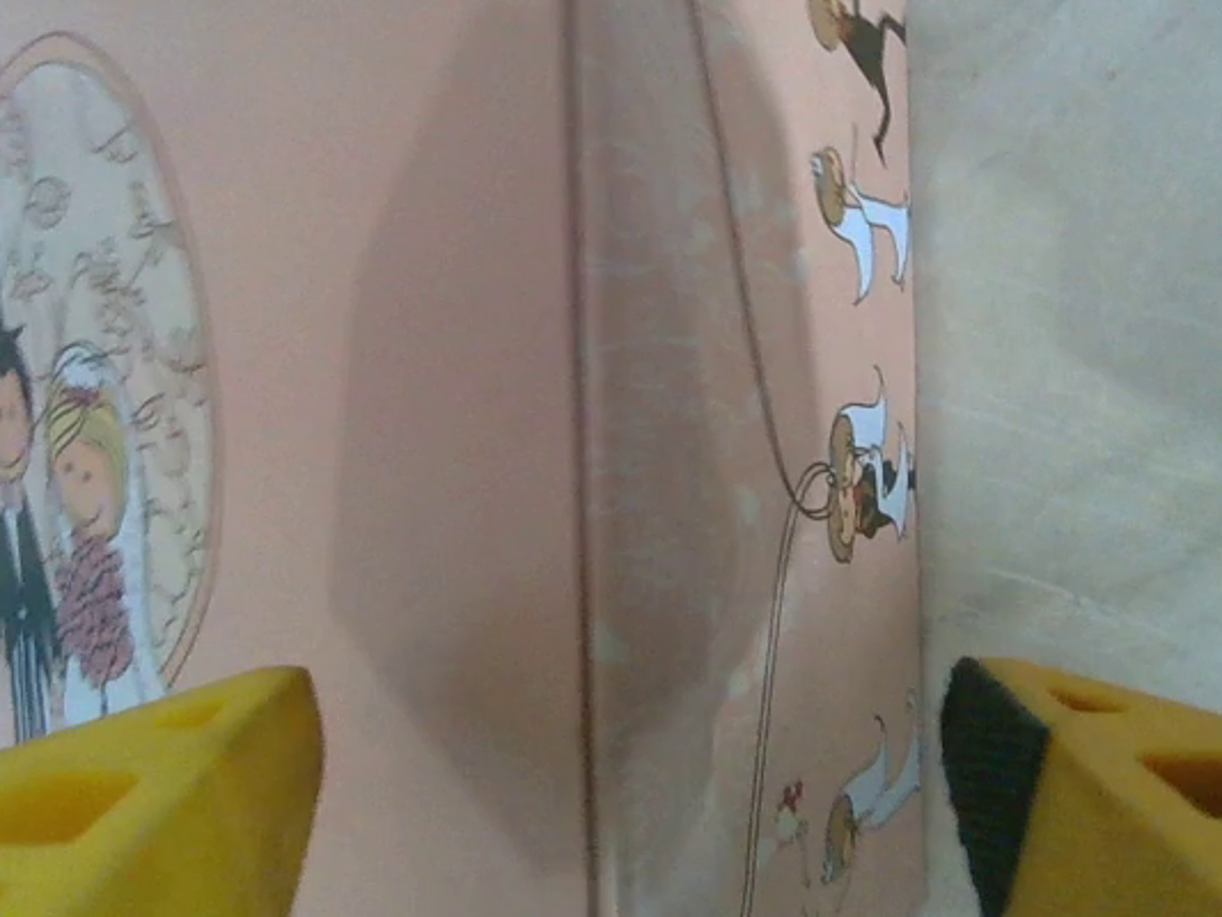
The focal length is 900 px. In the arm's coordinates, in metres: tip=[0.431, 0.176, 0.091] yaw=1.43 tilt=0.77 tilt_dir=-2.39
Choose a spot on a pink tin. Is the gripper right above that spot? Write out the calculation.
Pink tin: at (354, 278)
Spot straight below the gripper: (634, 714)
Offset right in the image ~ -0.031 m
Offset up in the image ~ 0.046 m
Image right, in the arm's axes = (cos(yaw), sin(yaw)) = (cos(1.43), sin(1.43)) = (0.140, 0.990)
Image up, in the arm's axes = (-sin(yaw), cos(yaw)) = (-0.990, 0.140)
Move = offset right * image right + offset up * image up = -0.031 * (0.140, 0.990) + 0.046 * (-0.990, 0.140) = (-0.050, -0.024) m
New position = tip + move = (0.431, 0.176) + (-0.050, -0.024) = (0.381, 0.152) m
Distance to move = sqrt((-0.050)**2 + (-0.024)**2) = 0.055 m
Lined up (within 0.02 m)? 0.055 >= 0.02, so no
